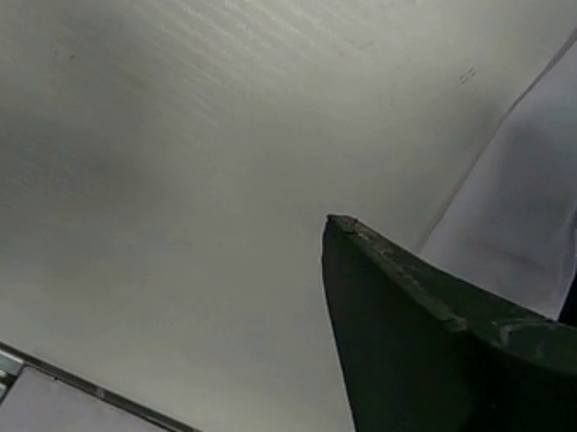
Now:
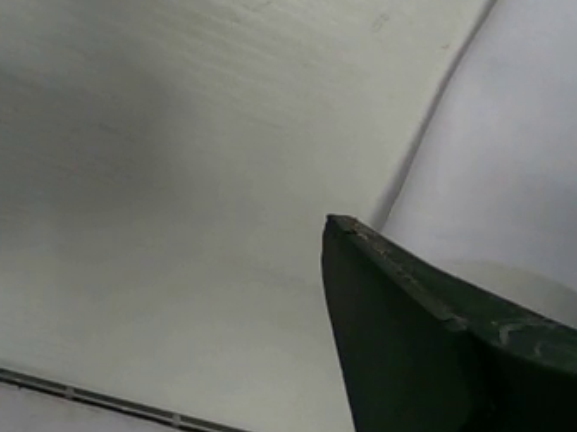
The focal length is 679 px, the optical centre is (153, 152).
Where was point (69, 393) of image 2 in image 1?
[100, 393]
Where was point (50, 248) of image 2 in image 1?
[118, 245]
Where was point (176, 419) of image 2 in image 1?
out of view
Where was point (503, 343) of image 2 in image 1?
on the gripper
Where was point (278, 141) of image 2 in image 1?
[353, 173]
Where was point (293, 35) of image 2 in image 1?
[388, 76]
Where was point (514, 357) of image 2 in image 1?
on the gripper
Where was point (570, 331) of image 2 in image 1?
on the gripper
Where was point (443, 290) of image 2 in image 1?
on the gripper
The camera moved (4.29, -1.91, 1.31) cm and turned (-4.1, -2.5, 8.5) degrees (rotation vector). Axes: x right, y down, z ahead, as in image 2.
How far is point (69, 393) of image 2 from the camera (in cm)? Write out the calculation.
Same point in image 1: (100, 393)
Lens distortion: small
Corrected for the turn = (100, 393) rotated by (4.1, 2.5, -8.5) degrees = (162, 342)
Disparity in x = 162 - 69 = 93 px
Pixels from centre = 162 - 153 = 9 px
Depth = (focal length * move right - pixels from centre * move ahead) / disparity = (679 * 4.29 - 9 * 1.31) / 93 = (2912.91 - 11.79) / 93 = 2901.12 / 93 = 31.2 cm
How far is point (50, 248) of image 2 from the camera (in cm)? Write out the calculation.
Same point in image 1: (118, 245)
Lens distortion: small
Corrected for the turn = (118, 245) rotated by (4.1, 2.5, -8.5) degrees = (158, 198)
Disparity in x = 158 - 50 = 108 px
Pixels from centre = 158 - 153 = 5 px
Depth = (focal length * move right - pixels from centre * move ahead) / disparity = (679 * 4.29 - 5 * 1.31) / 108 = (2912.91 - 6.55) / 108 = 2906.36 / 108 = 26.9 cm
